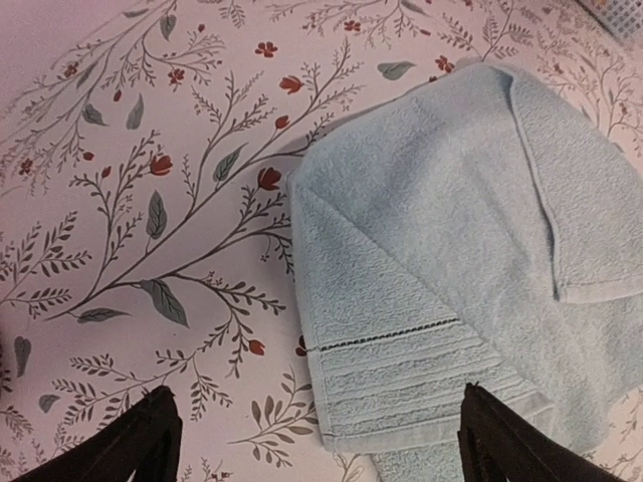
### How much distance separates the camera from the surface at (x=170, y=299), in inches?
It's 7.5 in away.

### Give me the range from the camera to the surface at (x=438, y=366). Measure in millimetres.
Estimated at 184 mm.

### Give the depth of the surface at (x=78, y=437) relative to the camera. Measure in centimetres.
The surface at (x=78, y=437) sits about 16.4 cm away.

